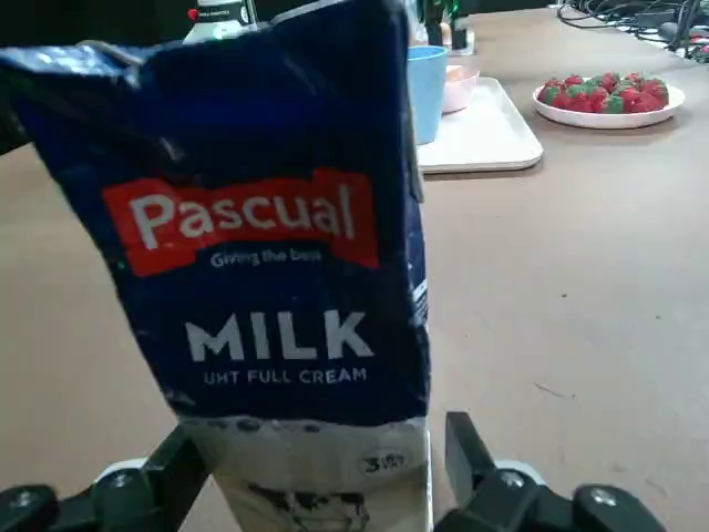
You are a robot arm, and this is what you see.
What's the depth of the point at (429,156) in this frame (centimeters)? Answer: 50.7 cm
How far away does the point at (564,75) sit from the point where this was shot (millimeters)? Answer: 755 mm
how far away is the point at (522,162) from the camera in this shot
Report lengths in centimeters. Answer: 45.6 cm
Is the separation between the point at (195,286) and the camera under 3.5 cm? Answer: no
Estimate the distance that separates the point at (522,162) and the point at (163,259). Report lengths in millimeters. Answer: 445 mm
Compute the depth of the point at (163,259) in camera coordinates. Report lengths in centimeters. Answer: 8.2 cm
